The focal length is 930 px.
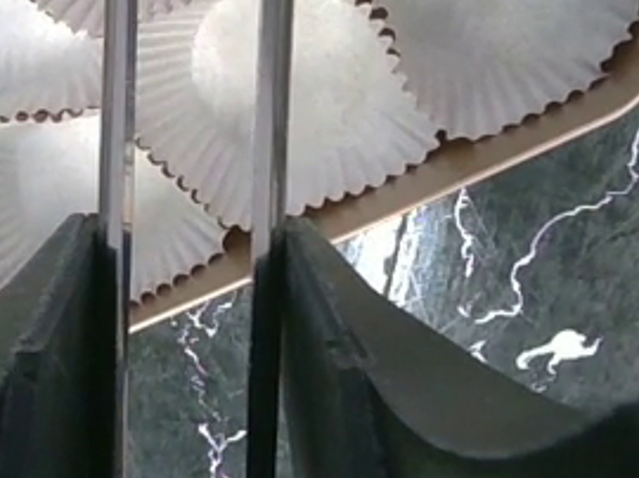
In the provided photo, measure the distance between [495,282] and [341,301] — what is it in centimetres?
17.9

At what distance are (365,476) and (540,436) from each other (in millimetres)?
16

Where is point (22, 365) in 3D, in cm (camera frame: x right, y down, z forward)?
(-2.8, 1.2, 8.7)

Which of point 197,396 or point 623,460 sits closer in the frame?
point 623,460

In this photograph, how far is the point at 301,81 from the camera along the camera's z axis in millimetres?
229

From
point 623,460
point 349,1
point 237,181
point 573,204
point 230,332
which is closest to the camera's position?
point 623,460

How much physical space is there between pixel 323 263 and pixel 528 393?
0.136 ft

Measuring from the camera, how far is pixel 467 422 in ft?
0.243

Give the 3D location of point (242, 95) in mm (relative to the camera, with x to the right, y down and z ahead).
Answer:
(-20, -36, 232)

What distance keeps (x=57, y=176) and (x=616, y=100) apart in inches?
5.67

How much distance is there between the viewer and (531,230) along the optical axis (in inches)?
10.79

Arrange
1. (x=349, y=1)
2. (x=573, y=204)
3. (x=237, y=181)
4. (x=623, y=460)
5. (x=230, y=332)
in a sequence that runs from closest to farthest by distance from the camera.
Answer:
1. (x=623, y=460)
2. (x=349, y=1)
3. (x=237, y=181)
4. (x=573, y=204)
5. (x=230, y=332)

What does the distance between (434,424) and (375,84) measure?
160 millimetres

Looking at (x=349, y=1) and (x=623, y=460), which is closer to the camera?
(x=623, y=460)

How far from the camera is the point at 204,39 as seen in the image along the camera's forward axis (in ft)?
0.741

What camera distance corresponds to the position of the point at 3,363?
0.087 meters

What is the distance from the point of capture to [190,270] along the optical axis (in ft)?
0.782

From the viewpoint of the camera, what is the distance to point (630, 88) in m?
0.206

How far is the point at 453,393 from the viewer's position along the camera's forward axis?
0.083 m

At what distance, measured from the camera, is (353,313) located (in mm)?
104

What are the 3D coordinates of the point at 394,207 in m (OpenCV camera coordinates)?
(0.017, -0.008, 0.218)

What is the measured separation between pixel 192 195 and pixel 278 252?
108 mm
